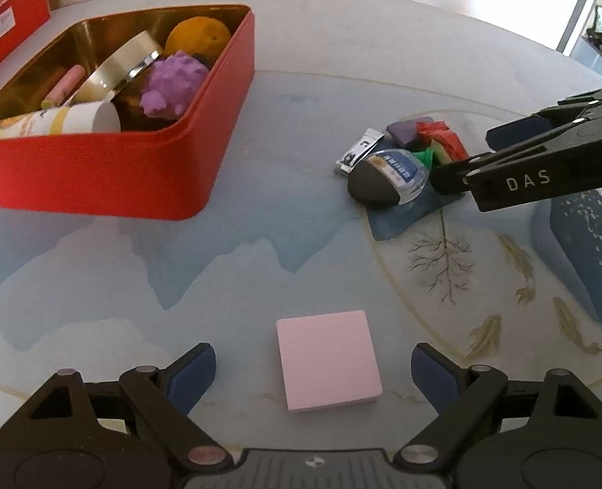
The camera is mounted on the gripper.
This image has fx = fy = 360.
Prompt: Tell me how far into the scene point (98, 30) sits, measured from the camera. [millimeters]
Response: I'd estimate 264 mm.

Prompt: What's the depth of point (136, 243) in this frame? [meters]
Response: About 0.194 m from the camera.

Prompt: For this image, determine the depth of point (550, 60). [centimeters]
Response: Somewhere near 42.1 cm.

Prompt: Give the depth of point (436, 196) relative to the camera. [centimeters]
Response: 22.7 cm or so.

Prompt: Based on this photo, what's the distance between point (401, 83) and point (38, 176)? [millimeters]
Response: They're about 305 mm apart.

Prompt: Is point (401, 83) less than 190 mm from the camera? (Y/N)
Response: N

